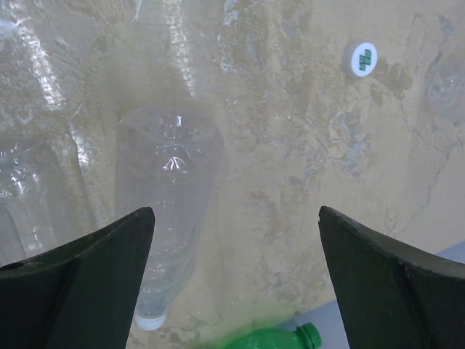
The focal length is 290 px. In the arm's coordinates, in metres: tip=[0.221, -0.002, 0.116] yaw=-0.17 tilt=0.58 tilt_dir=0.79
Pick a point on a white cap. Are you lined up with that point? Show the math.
White cap: pixel (360, 54)
Going straight down, the gripper lands at: (191, 152)
Offset right in the picture ≈ 0.153 m
Offset up in the picture ≈ 0.077 m
Picture right, in the arm's axes = (cos(yaw), sin(yaw)) = (cos(-0.17), sin(-0.17)) = (0.986, -0.169)
Picture up, in the arm's axes = (-sin(yaw), cos(yaw)) = (0.169, 0.986)
Move = offset right × picture right + offset up × picture up = 0.153 × (0.986, -0.169) + 0.077 × (0.169, 0.986) = (0.164, 0.050) m
Target = tip + move = (0.221, -0.002) + (0.164, 0.050) = (0.385, 0.048) m
Length of the move = √(0.164² + 0.050²) = 0.171 m
Lined up (within 0.02 m)? 0.171 ≥ 0.02, so no
